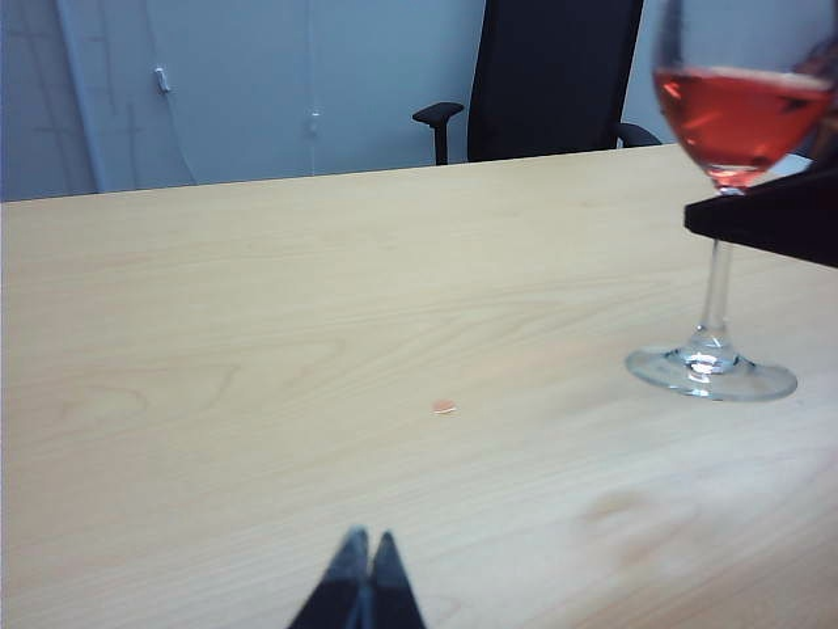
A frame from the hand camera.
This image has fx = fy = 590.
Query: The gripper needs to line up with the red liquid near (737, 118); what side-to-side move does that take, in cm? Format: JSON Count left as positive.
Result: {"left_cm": -12.6}
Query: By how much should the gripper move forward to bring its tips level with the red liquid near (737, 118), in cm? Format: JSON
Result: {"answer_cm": 17.5}
